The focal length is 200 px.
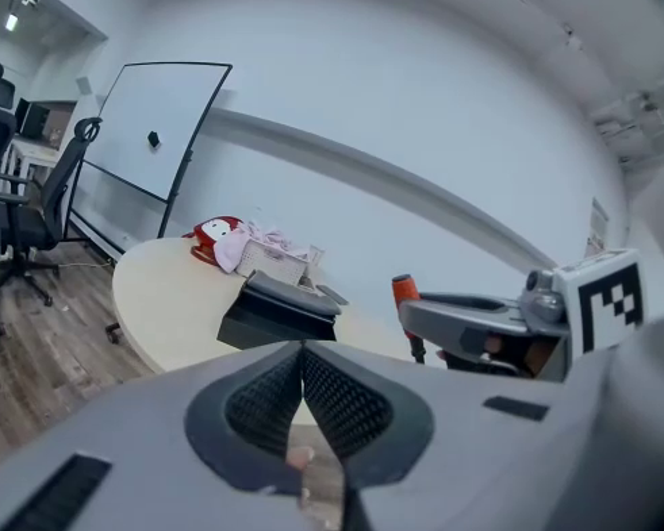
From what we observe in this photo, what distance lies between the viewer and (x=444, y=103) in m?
0.914

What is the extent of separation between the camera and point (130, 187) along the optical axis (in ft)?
3.501

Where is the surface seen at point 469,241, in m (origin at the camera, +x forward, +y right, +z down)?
(1.171, 0.858, -0.129)

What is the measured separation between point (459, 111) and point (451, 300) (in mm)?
1329

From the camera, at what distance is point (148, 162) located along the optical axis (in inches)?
31.64

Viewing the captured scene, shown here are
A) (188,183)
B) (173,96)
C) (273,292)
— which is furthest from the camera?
(188,183)

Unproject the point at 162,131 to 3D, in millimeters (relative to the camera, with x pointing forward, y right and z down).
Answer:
(773, -963, -763)

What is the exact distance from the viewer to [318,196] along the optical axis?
112.5cm

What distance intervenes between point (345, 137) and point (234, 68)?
90.2cm

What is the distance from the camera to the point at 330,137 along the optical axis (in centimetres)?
94.6

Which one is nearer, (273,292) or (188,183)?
(273,292)

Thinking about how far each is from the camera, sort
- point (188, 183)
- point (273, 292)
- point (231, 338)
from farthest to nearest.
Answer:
point (188, 183), point (273, 292), point (231, 338)

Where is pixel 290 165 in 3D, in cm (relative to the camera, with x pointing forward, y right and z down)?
(109.0, -23.7, -59.1)

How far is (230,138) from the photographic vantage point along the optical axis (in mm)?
1050

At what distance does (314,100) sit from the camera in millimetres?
906

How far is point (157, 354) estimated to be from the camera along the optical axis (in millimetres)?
231

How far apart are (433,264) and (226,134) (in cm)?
154.6

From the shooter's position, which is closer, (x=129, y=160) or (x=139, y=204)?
(x=129, y=160)

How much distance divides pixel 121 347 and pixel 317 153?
1574 millimetres

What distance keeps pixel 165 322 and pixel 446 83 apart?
5.505 feet

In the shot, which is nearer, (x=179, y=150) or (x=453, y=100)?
(x=179, y=150)

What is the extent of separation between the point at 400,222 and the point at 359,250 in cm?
29.3

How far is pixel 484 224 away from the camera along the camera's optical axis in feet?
3.782
